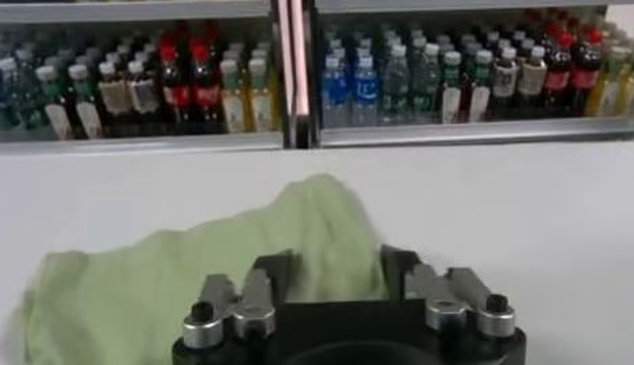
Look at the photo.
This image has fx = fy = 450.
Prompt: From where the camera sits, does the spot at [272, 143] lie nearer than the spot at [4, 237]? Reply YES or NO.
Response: NO

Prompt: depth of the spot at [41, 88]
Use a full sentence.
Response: From the viewpoint of this photo, the spot at [41, 88] is 1.144 metres away.

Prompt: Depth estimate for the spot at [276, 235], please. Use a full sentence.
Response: The distance from the camera to the spot at [276, 235] is 0.245 metres.

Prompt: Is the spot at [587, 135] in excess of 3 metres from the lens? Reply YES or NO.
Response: NO

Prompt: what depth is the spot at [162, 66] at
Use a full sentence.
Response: The spot at [162, 66] has a depth from the camera of 1.122 metres.

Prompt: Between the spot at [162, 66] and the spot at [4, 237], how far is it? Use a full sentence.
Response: The vector from the spot at [4, 237] to the spot at [162, 66] has a length of 0.943 metres.

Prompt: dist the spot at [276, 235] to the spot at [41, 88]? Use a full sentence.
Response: The real-world distance between the spot at [276, 235] and the spot at [41, 88] is approximately 1.137 metres.

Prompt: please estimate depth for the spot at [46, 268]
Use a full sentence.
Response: The distance between the lens and the spot at [46, 268] is 0.225 metres.

